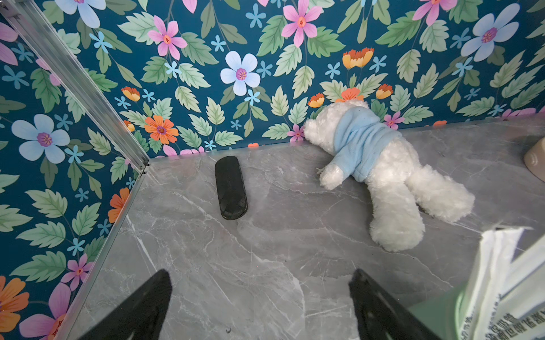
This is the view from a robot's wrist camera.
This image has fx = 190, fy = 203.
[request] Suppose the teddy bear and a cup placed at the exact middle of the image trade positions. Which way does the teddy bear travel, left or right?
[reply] left
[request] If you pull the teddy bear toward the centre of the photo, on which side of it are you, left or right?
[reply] left
